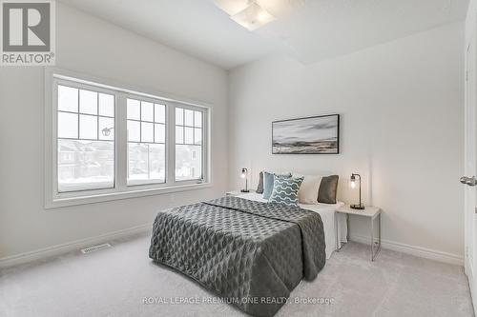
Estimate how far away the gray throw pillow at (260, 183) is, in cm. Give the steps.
Edges: (262, 171), (257, 193)
Physical size ≈ 35.9 cm
Size in pixels = √((262 − 257)² + (193 − 171)²) = 23 px
Focal length ≈ 240 px
Depth = focal length × physical size / size in pixels = 240 × 35.9 / 23 = 374.6 cm
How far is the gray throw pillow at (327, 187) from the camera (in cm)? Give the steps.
Edges: (329, 175), (326, 203)
Physical size ≈ 37.2 cm
Size in pixels = √((329 − 326)² + (203 − 175)²) = 28 px
Depth = focal length × physical size / size in pixels = 240 × 37.2 / 28 = 318.9 cm
